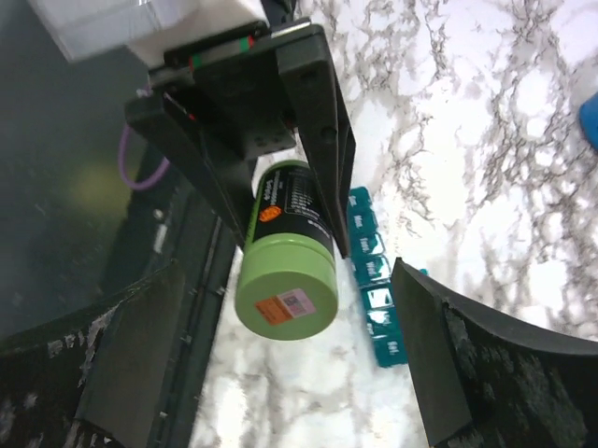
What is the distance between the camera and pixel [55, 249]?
~18.7 inches
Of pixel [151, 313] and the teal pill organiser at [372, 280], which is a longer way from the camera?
the teal pill organiser at [372, 280]
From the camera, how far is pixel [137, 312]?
~4.2 inches
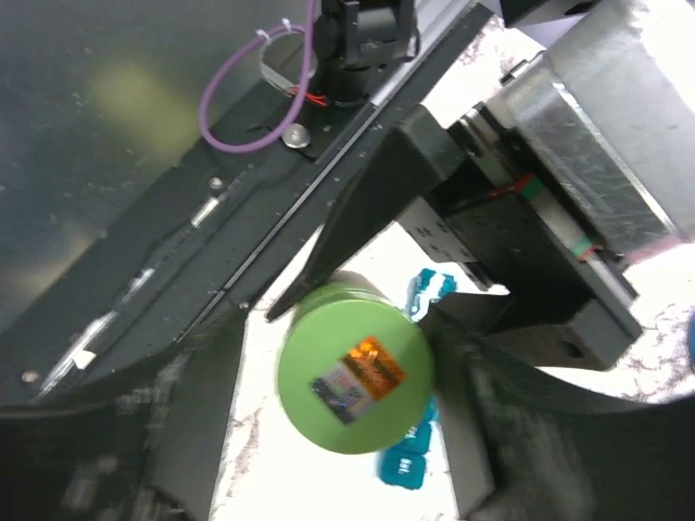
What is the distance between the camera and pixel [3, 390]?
~14.1 inches
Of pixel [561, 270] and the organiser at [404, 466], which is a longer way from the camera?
the organiser at [404, 466]
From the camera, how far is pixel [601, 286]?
~4.9 inches
